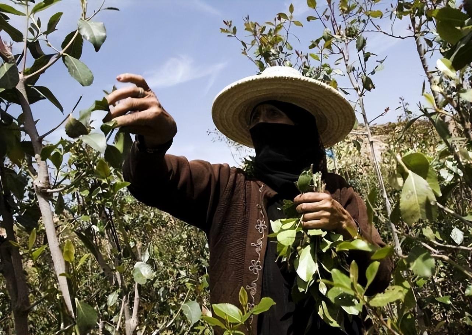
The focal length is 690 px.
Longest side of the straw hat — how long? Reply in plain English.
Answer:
Around 1.3 ft, longest side.
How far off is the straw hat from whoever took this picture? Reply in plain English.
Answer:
That's 6.4 ft.
